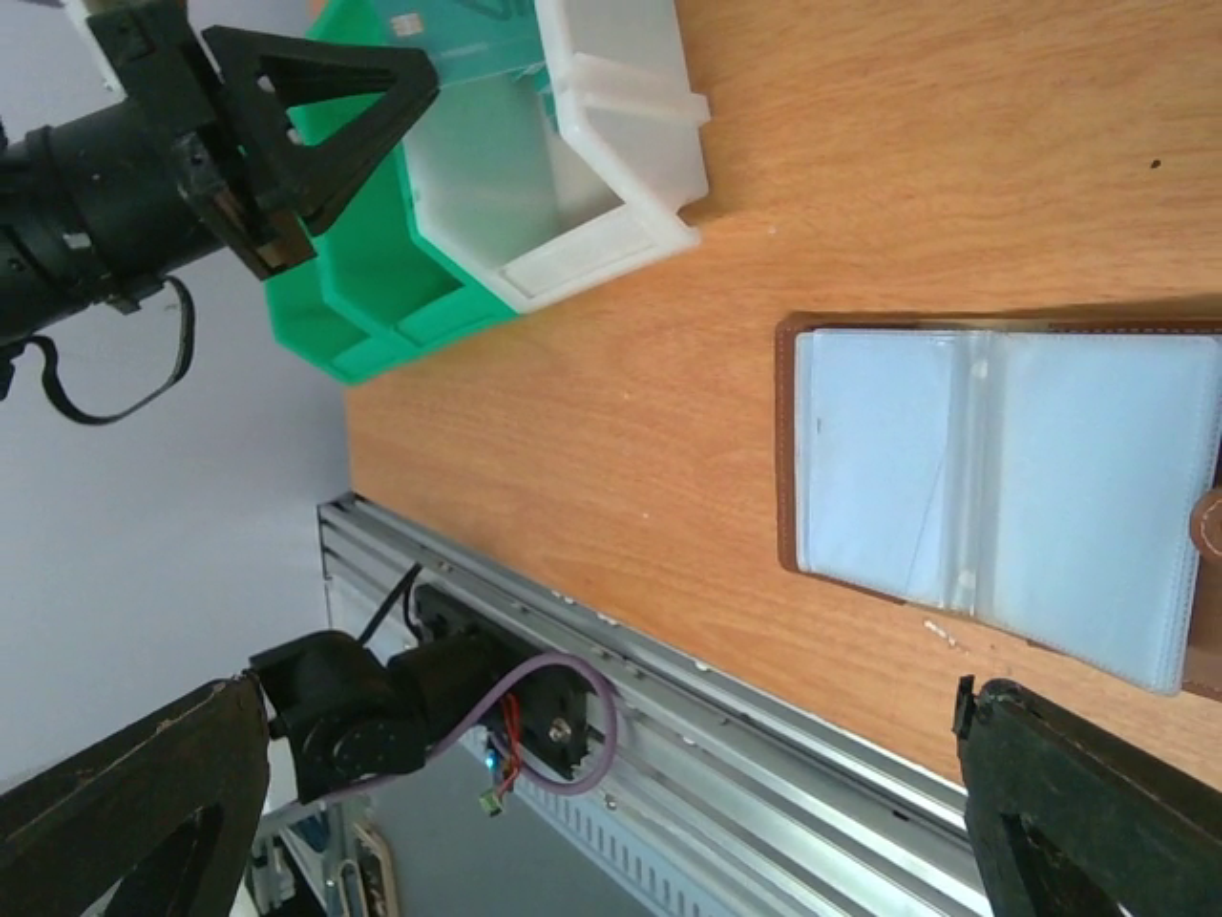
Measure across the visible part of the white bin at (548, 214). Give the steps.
Real size ≈ 13.5 cm
Edge pixels: (415, 195), (703, 99)
Size in the image = √((703 − 415)² + (195 − 99)²) = 304 px
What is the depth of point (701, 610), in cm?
36.1
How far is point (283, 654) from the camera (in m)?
0.437
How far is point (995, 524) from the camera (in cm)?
23.9
